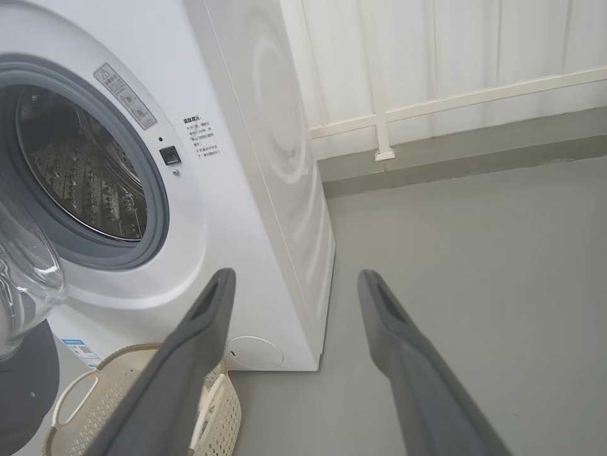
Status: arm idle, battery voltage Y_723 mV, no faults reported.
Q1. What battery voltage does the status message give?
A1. Y_723 mV

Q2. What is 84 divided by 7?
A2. 12

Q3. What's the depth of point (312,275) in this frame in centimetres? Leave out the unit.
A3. 58.5

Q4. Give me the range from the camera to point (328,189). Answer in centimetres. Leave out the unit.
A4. 109.3

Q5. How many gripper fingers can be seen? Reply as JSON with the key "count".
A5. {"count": 2}

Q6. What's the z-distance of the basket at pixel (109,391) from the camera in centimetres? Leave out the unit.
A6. 53.9

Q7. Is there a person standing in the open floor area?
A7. No, there is nobody on the floor area.

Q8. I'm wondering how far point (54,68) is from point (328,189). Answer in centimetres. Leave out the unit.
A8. 85.0

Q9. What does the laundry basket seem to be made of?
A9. Plastic

